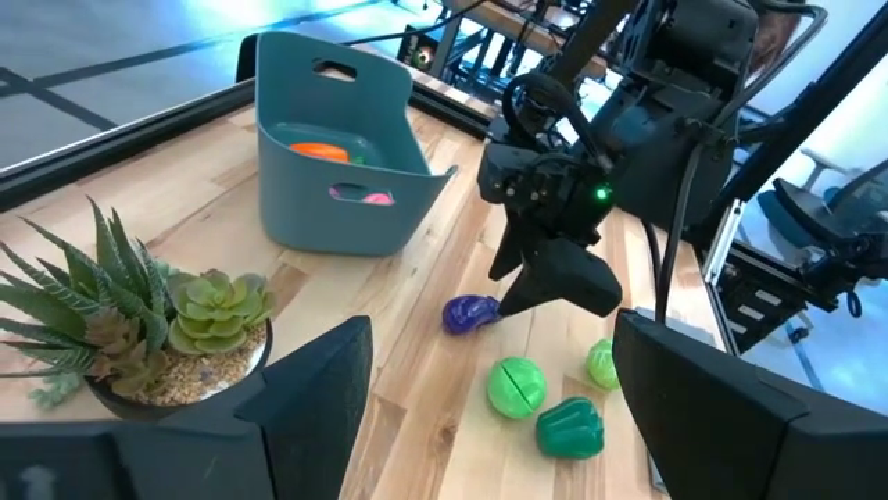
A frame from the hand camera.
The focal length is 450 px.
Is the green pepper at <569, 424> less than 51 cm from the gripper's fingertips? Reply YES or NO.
YES
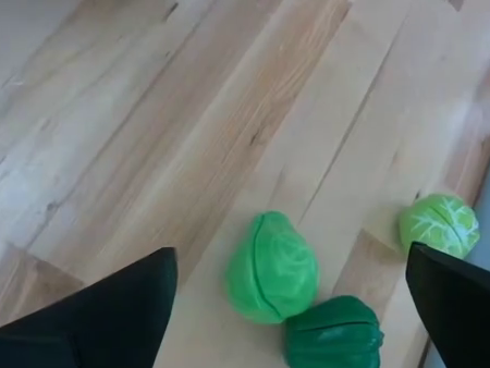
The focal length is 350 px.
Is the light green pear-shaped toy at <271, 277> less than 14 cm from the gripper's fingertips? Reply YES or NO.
YES
